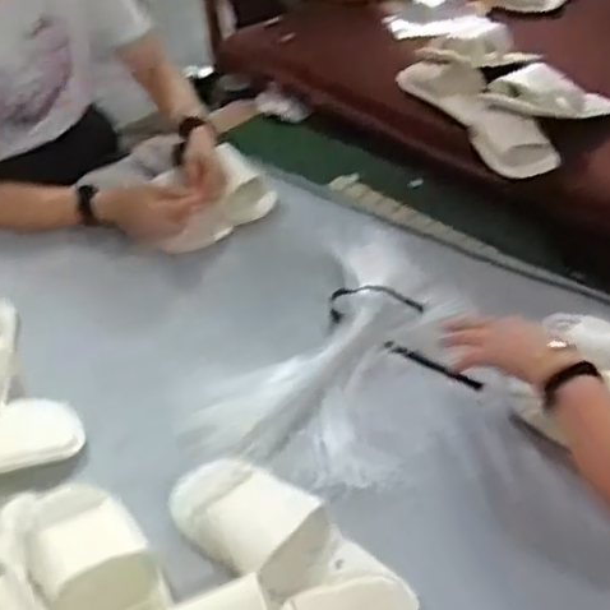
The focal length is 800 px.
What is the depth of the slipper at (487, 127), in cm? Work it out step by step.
Edges: (417, 62), (542, 174)
True size across the line of sight: about 25.0 cm
Size in the image = sqrt((542 - 417)^2 + (174 - 62)^2) = 168 px
Distance = focal length * true size / size in the image = 800 * 25.0 / 168 = 119.0 cm
